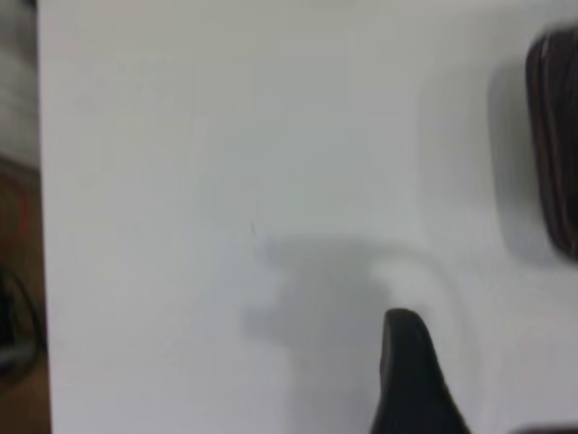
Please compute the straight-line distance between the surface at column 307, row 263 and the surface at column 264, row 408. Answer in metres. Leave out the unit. 0.139
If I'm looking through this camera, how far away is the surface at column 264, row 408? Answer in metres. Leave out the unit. 0.515
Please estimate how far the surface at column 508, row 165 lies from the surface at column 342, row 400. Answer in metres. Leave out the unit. 0.264
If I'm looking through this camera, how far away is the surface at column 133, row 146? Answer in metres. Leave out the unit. 0.557
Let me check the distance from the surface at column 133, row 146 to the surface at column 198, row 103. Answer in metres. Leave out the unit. 0.078
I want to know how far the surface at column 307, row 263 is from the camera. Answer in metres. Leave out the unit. 0.525
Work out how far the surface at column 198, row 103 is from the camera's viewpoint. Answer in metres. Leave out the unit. 0.553
